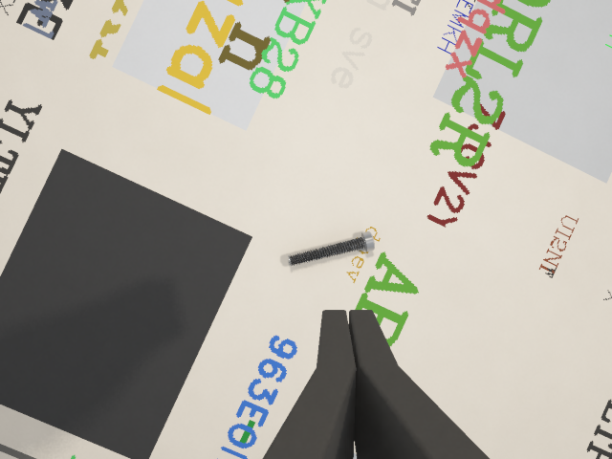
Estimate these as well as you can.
[request] How far off is the bolt at <335, 250> from whoever took this picture? [centimetres]
[reply] 23 centimetres
[request] How far off is point <274, 142> from whoever took this picture? [centimetres]
[reply] 23 centimetres
[request] How far off is point <365, 124> from whoever took this picture? [centimetres]
[reply] 23 centimetres
